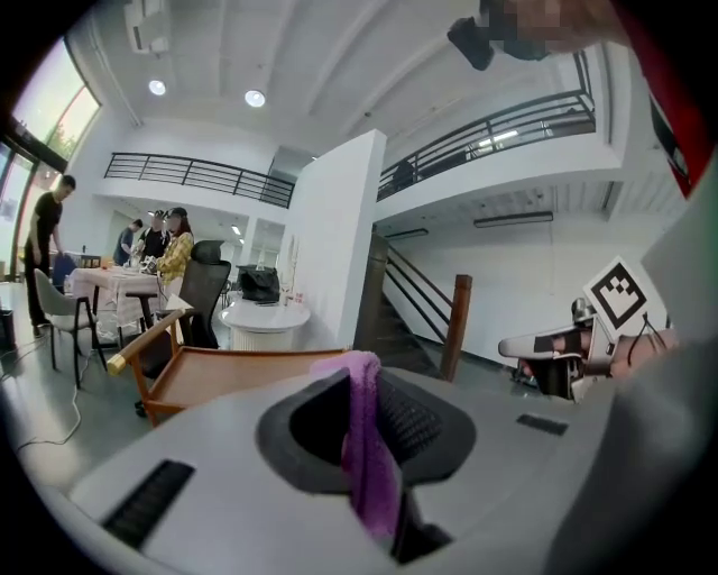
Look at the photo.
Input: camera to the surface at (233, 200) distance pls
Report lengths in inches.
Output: 129.3
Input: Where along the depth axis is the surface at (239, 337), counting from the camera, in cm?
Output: 63.5
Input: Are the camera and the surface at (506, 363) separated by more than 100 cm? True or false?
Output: true
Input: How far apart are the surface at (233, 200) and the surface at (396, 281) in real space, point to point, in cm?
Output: 421.0
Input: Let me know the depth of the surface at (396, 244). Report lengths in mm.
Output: 4275
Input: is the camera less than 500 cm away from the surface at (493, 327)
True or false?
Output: true
